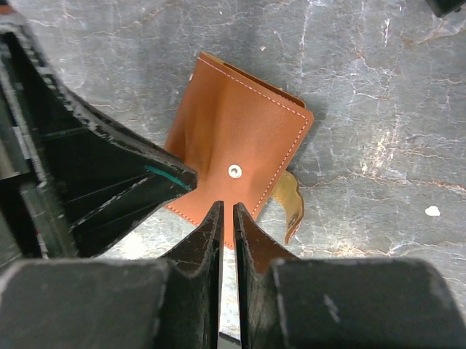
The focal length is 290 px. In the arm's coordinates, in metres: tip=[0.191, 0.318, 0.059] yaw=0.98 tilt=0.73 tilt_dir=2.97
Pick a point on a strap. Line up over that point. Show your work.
Strap: pixel (285, 193)
Spot straight below the gripper: (245, 193)
Error right in the picture ≈ 0.023 m
Error up in the picture ≈ -0.002 m
Picture right, in the arm's axes = (cos(yaw), sin(yaw)) = (cos(0.98), sin(0.98)) = (0.557, 0.830)
Picture up, in the arm's axes = (-sin(yaw), cos(yaw)) = (-0.830, 0.557)
Move = error right * picture right + error up * picture up = 0.023 * (0.557, 0.830) + (-0.002) * (-0.830, 0.557) = (0.014, 0.018) m
Goal = tip + move = (0.191, 0.318) + (0.014, 0.018) = (0.205, 0.336) m
Distance to move = sqrt(0.014^2 + 0.018^2) = 0.023 m
Lined up before the move (within 0.02 m)? 0.023 >= 0.02, so no
